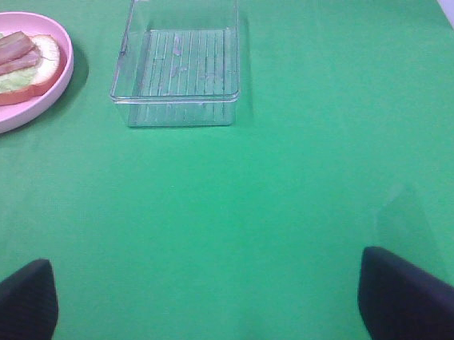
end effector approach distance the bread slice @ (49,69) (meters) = 0.387
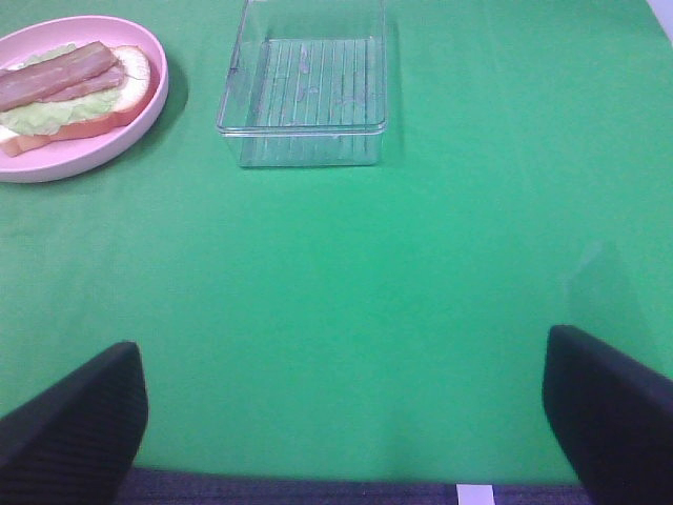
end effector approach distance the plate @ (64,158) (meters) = 0.352
